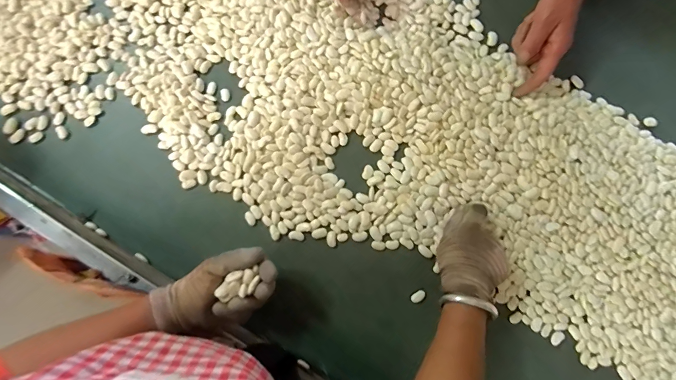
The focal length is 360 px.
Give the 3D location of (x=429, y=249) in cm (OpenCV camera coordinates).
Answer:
(12.9, 8.4, 51.0)

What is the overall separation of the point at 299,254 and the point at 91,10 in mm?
499

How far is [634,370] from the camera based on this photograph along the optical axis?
0.497m

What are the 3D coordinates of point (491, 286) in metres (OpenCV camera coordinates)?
(0.180, 0.114, 0.430)

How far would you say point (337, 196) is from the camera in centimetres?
52.0

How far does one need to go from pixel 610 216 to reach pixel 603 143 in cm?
10.6

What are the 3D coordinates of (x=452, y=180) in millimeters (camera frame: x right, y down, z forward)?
(163, -13, 521)

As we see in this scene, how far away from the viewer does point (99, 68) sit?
551 millimetres

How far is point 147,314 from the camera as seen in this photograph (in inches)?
16.09

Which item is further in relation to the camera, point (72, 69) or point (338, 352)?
point (72, 69)

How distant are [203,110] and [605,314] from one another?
25.12 inches

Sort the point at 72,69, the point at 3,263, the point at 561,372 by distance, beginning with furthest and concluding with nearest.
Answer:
the point at 3,263
the point at 72,69
the point at 561,372

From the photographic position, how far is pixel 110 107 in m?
0.542

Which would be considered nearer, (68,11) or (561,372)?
(561,372)

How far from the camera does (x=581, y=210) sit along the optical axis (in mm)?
503

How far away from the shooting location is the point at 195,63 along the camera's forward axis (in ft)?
1.813

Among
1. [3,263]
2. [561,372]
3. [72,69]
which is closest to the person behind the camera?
[561,372]

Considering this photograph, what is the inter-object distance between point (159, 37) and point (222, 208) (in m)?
0.290

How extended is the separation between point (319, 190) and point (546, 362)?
1.276ft

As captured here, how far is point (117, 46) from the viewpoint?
0.559 m

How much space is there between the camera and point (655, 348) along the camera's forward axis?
19.53 inches

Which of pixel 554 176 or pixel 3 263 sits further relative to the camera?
pixel 3 263

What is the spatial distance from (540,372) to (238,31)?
2.141 ft
